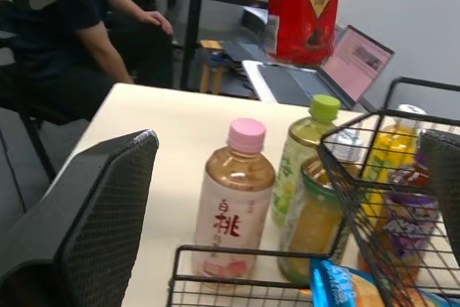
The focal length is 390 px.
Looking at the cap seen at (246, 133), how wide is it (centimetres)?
2.9 cm

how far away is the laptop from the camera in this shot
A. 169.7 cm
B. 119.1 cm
B. 119.1 cm

